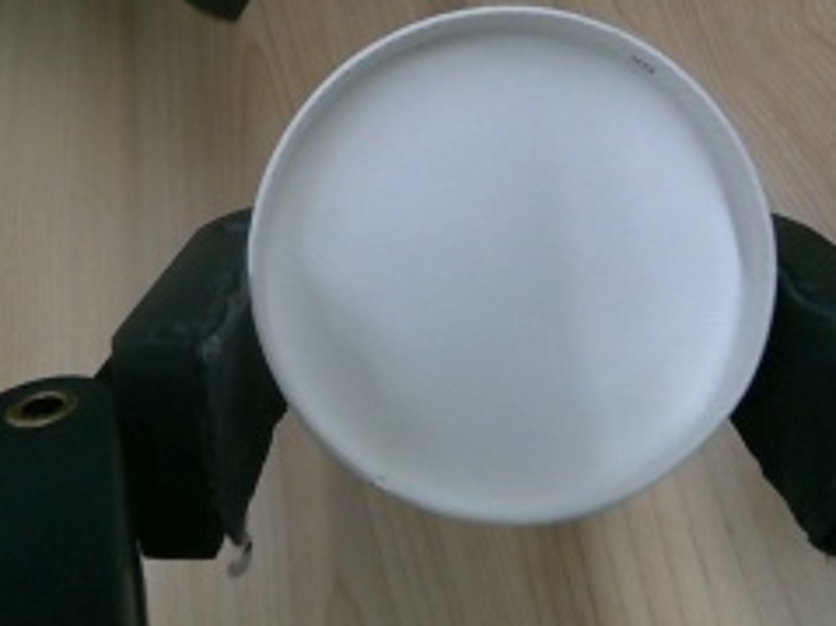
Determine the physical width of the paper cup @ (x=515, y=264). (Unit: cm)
5.4
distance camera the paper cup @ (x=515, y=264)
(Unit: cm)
8.1
